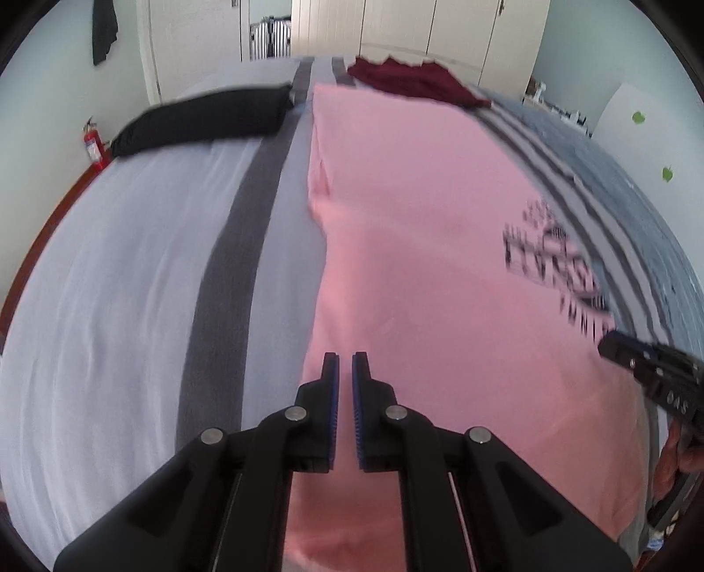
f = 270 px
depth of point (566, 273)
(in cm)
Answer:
about 19.9cm
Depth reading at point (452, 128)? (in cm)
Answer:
about 36.1cm
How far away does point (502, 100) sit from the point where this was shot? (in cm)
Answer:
about 68.6cm
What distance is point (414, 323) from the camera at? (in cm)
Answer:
about 15.5cm
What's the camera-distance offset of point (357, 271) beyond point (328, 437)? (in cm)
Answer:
about 9.9cm
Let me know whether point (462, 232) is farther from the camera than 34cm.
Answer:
nope
